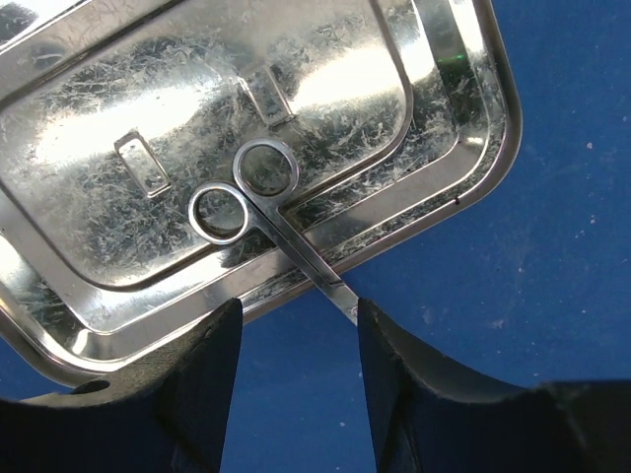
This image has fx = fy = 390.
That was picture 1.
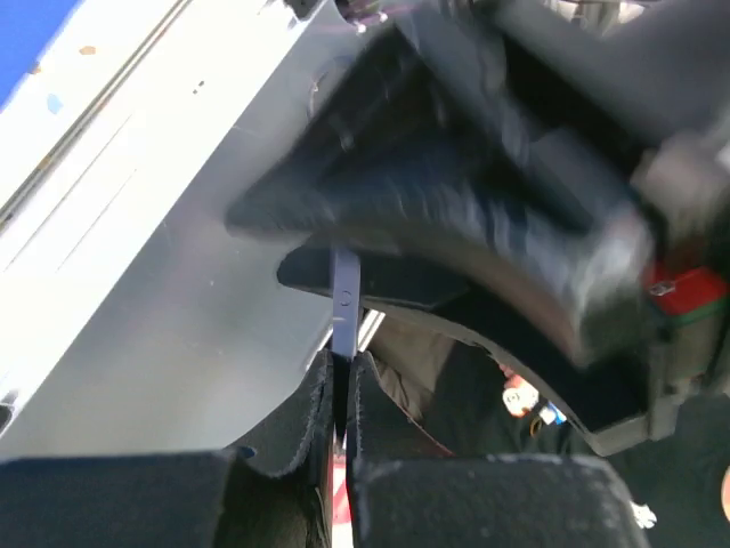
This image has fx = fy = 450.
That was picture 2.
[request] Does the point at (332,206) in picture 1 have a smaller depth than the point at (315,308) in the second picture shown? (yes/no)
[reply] Yes.
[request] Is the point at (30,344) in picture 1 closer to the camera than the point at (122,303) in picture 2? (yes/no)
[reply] Yes.
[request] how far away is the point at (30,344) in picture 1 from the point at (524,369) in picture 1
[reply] 255 mm.
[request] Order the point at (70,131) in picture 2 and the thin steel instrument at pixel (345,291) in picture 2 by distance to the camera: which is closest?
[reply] The thin steel instrument at pixel (345,291) in picture 2.
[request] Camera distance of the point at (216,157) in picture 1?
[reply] 163 mm.
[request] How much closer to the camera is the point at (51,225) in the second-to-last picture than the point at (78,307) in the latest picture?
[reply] 192 mm.
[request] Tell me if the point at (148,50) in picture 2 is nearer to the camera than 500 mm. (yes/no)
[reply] Yes.
